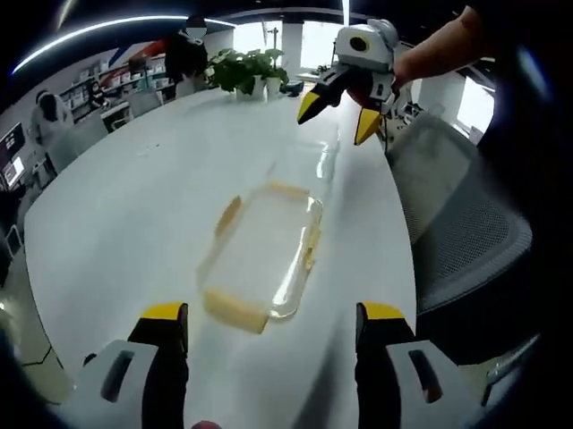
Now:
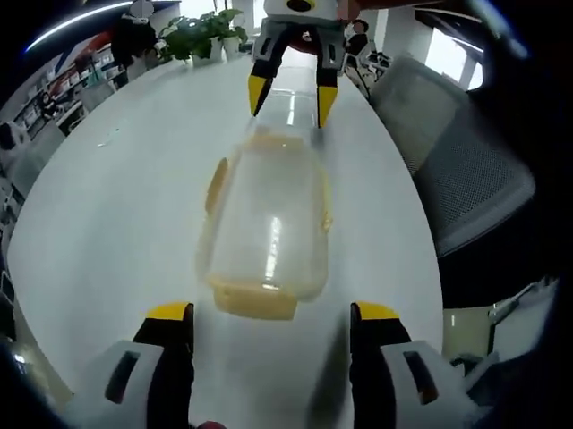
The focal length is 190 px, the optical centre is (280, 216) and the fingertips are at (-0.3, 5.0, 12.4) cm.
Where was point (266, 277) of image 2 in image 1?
[251, 296]
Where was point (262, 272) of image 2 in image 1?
[249, 292]
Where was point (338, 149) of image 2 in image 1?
[341, 202]
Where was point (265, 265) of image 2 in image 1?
[252, 287]
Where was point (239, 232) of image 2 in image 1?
[237, 257]
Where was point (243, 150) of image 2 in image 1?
[256, 192]
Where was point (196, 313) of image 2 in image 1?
[190, 315]
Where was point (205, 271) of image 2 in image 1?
[202, 283]
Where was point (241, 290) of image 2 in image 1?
[228, 304]
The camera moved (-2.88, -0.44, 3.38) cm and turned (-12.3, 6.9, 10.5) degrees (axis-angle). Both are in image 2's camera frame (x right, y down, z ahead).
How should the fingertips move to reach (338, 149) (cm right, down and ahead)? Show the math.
In image 1: (341, 202)
Lens distortion: too large to triangulate
Depth ≈ 24.0 cm
Right of the camera ≈ 8.0 cm
Down from the camera ≈ -9.2 cm
Offset = (right, down, depth) − fingertips = (8.0, -9.2, 24.0) − (-0.3, 5.0, 12.4) = (8.3, -14.2, 11.6) cm
Would closing now pinch that exact spot? no
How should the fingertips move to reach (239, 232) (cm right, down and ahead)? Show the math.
In image 1: (237, 257)
Lens distortion: small
Without the rotation = (237, 257) rotated by (12.3, -6.9, -10.5) degrees = (218, 226)
Shift in x = 218 − 239 = -21 px
Pixels from centre = 218 − 280 = -62 px
Depth = (focal length × move right − pixels from centre × move ahead) ÷ shift = (190 × (-2.88) − (-62) × 3.38) ÷ (-21) = (-547.2 − (-209.56)) ÷ (-21) = -337.64 ÷ (-21) = 16.1 cm
Right of the camera = (x − centre x) × depth ÷ focal length = (239 − 280) × 16.1 ÷ 190 = -3.5 cm
Down from the camera = (y − centre y) × depth ÷ focal length = (232 − 216) × 16.1 ÷ 190 = 1.4 cm
Offset = (right, down, depth) − fingertips = (-3.5, 1.4, 16.1) − (-0.3, 5.0, 12.4) = (-3.2, -3.6, 3.7) cm
Would closing now pinch that exact spot? no
